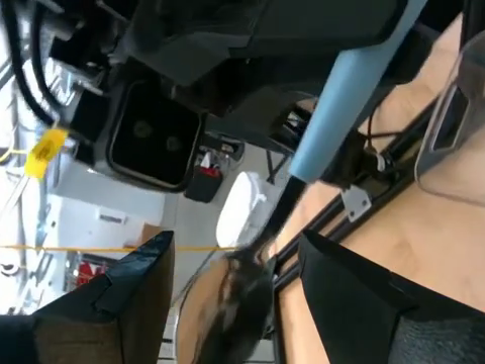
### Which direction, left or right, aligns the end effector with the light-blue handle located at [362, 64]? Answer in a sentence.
To bring the tool in line with the light-blue handle, nudge it right.

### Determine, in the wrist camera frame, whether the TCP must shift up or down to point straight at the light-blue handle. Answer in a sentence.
For pointing at the light-blue handle, the required shift in the wrist image is up.

